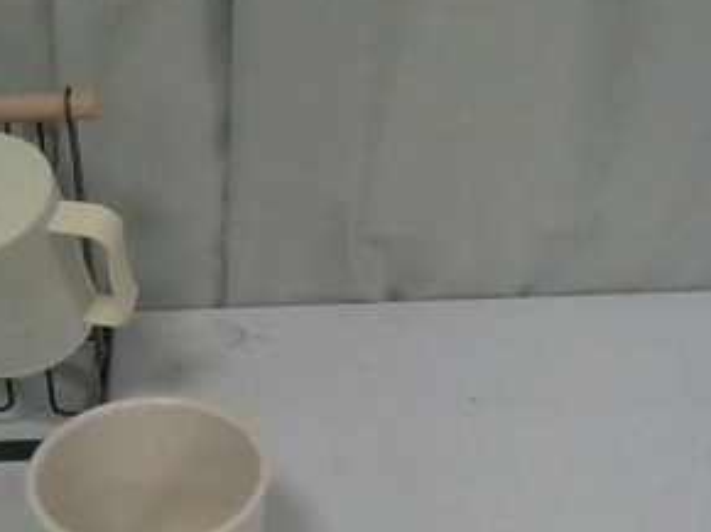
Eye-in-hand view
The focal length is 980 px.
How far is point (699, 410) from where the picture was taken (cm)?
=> I'd estimate 56.4 cm.
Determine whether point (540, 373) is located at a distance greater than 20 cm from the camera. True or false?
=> true
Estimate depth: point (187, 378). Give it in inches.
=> The camera is 22.3 in from point (187, 378).
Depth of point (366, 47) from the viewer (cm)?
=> The depth is 53.5 cm.
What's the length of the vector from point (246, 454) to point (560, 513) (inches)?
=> Somewhere around 7.0 in.
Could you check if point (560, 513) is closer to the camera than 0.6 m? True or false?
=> true
